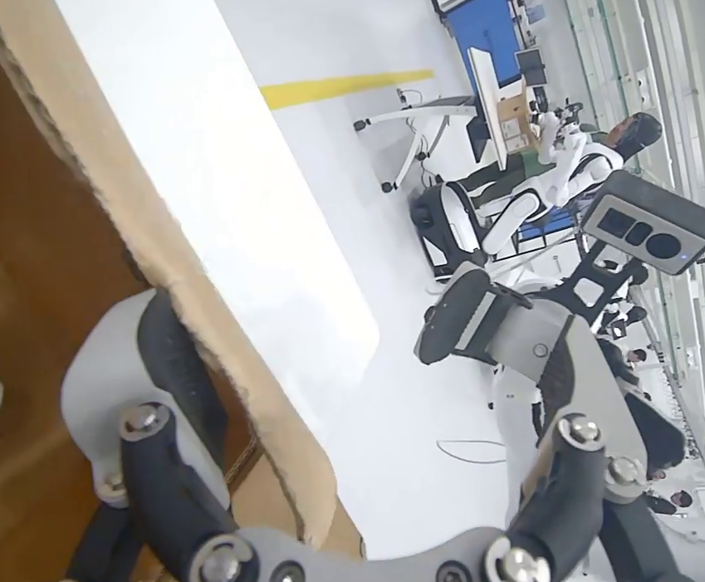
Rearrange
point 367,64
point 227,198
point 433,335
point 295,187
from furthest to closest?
point 367,64 → point 295,187 → point 227,198 → point 433,335

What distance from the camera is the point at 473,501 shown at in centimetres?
245.4

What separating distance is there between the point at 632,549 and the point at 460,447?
105.67 inches

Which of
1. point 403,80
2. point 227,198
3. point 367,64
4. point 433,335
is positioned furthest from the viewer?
point 403,80

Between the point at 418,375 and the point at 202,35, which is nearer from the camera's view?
the point at 202,35

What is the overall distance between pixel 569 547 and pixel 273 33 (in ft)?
7.812

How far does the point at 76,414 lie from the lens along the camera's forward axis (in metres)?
0.084

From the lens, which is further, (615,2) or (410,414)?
(615,2)

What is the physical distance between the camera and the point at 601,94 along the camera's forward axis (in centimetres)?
552.7

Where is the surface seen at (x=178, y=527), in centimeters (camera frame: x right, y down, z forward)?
(-3.0, 4.1, 6.8)

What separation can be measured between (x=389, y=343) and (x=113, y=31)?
1912mm

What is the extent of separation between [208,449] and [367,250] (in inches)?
84.27

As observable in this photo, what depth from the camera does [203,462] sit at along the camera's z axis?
0.084 m

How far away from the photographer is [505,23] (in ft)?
15.846

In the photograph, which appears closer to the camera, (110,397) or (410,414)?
(110,397)

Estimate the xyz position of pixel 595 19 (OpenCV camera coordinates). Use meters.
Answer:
(3.320, -3.745, 5.161)

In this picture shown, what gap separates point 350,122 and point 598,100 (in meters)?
5.146

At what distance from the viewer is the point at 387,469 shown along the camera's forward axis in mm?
1865

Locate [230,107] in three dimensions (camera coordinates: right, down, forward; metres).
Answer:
(-0.151, -0.228, 0.500)

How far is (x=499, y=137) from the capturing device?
2.106m

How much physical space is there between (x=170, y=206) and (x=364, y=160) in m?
2.167

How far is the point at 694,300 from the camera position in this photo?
5445mm

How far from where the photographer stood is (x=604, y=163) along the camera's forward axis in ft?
7.206
